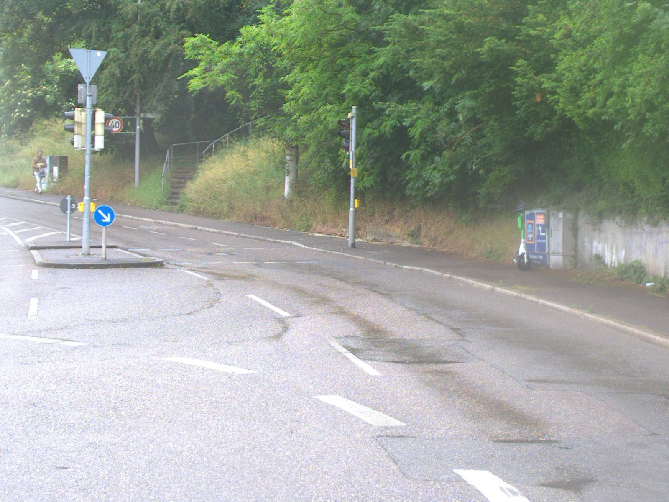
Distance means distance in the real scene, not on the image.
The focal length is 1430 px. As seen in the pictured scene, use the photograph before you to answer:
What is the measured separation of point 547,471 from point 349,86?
2705cm

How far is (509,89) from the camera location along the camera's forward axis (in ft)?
83.4

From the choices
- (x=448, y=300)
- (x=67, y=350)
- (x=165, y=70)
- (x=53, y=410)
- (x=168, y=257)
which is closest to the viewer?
(x=53, y=410)

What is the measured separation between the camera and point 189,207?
1859 inches

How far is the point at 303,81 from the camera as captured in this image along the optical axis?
1429 inches

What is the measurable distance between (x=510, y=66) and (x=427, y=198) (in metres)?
10.8

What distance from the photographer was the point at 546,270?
86.9 ft

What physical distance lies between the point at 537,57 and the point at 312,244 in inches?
428

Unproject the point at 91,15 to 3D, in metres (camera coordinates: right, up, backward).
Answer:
(-9.18, 8.85, -54.07)

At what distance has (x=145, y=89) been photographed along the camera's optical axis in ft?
170

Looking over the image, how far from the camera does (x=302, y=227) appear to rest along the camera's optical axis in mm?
40746

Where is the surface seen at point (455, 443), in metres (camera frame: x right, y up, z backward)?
(0.81, -1.28, -9.59)

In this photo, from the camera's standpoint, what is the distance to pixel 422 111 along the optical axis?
31.5 m

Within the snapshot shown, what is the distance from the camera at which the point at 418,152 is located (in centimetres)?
3478

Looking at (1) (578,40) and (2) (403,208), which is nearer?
(1) (578,40)

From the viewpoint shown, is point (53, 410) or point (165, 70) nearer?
point (53, 410)

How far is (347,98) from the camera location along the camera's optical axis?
36051mm

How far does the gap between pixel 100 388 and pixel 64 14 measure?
1690 inches

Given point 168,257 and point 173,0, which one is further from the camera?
point 173,0

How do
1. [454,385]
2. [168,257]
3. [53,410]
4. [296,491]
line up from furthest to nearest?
[168,257], [454,385], [53,410], [296,491]

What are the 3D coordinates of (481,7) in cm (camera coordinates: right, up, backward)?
(270, 444, -2636)

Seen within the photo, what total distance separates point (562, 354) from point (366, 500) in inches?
308

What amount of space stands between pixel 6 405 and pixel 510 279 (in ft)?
47.7
